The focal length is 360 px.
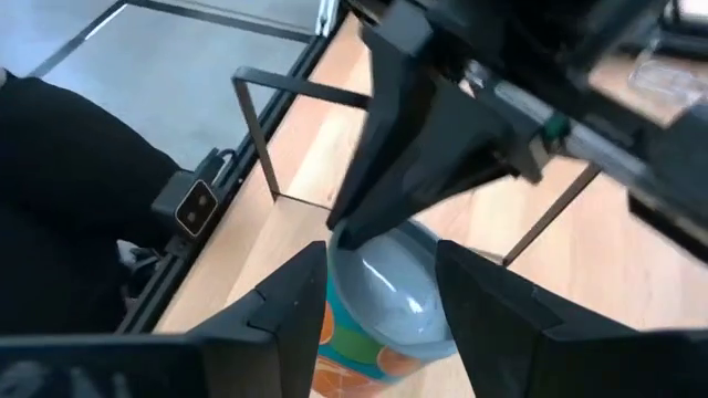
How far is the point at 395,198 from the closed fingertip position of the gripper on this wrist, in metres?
0.028

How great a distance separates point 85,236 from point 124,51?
56.46 inches

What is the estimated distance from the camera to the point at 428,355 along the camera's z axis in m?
0.125

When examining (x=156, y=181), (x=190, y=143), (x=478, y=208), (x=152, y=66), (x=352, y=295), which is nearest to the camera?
(x=352, y=295)

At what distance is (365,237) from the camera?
5.59 inches

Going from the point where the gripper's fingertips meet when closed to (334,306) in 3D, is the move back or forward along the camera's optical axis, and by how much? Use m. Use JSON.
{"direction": "forward", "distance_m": 0.019}

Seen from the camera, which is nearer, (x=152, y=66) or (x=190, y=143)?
(x=190, y=143)

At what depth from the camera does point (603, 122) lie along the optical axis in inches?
3.82

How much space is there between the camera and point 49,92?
0.559 metres

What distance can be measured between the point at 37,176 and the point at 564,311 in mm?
679

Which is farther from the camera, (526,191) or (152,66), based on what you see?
(152,66)

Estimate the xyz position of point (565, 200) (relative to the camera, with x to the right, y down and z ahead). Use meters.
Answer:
(0.121, 0.001, 0.202)

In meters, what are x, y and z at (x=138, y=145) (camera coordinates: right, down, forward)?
(-0.358, -0.089, 0.594)

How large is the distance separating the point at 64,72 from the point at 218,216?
1.740 metres

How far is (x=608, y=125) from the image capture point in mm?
96

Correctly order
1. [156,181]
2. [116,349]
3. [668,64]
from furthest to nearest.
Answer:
[156,181] > [668,64] > [116,349]

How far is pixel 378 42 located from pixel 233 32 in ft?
5.913

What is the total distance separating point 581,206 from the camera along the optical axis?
0.364 m

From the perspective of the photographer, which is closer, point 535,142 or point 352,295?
point 535,142

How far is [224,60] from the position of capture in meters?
1.570

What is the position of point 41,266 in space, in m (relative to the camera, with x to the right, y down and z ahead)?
(-0.441, 0.098, 0.501)

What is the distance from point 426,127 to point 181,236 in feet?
0.923

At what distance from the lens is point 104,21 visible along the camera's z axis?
174.8 cm

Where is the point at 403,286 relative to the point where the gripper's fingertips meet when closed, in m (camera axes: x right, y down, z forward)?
(0.010, 0.018, 0.040)

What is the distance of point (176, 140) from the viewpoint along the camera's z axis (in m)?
1.327

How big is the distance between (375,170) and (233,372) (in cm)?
10.3

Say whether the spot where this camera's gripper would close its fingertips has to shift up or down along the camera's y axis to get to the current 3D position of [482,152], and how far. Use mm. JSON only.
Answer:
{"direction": "up", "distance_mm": 35}
